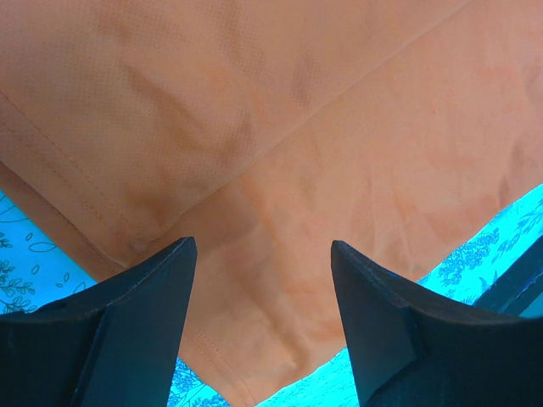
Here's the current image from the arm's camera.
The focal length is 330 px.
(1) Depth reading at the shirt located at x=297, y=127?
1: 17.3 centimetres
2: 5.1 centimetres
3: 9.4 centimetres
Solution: 1: 17.3 centimetres
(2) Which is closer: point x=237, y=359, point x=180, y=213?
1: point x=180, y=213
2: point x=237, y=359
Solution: 1: point x=180, y=213
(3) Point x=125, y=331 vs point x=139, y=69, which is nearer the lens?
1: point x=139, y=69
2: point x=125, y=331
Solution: 2: point x=125, y=331
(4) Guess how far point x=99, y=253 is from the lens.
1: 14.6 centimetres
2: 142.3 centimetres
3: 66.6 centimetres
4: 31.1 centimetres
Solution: 1: 14.6 centimetres
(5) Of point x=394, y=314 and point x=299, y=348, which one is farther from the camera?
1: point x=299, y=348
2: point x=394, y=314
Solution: 1: point x=299, y=348
